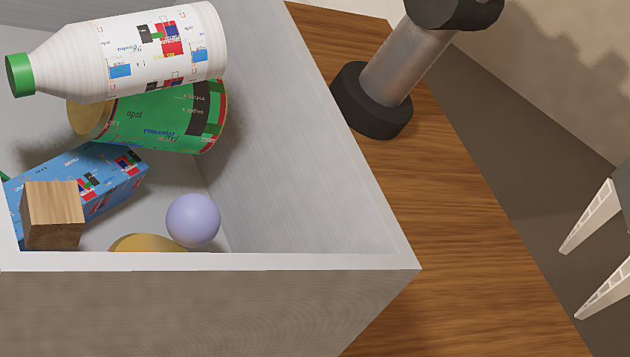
range the ball seen at [193, 220] to point [243, 92]: 14.4 cm.
range the block seen at [51, 214] to the bottle seen at [124, 55]: 12.0 cm.
range point [46, 76] to point [518, 62]: 274.5 cm.
range point [469, 224] to point [296, 106]: 35.5 cm.
range point [307, 42] to point [145, 152]: 33.8 cm.
depth of the block seen at [51, 214]: 68.8 cm.
point [243, 92] vs the bottle seen at [124, 55] nearer: The bottle seen at [124, 55].
the ball seen at [193, 220] vs point [145, 152] farther: Point [145, 152].
